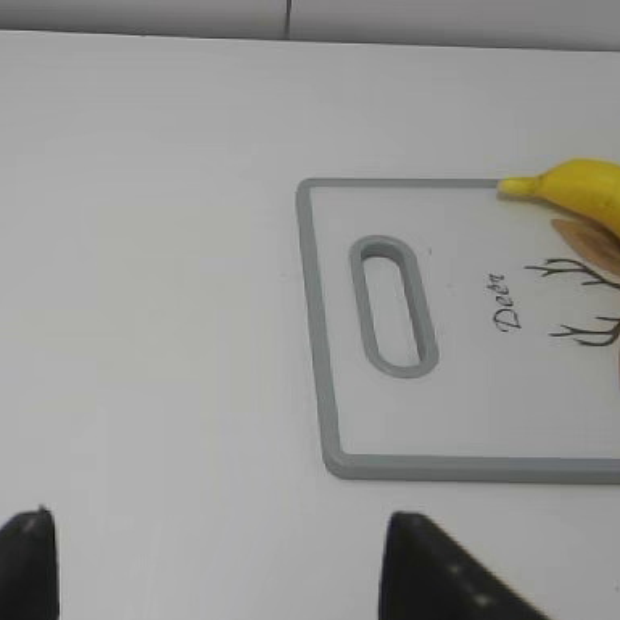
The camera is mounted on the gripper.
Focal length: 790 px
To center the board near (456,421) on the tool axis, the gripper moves 12.6 centimetres to the right and 9.7 centimetres down.
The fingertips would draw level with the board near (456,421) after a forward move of 27.1 centimetres.
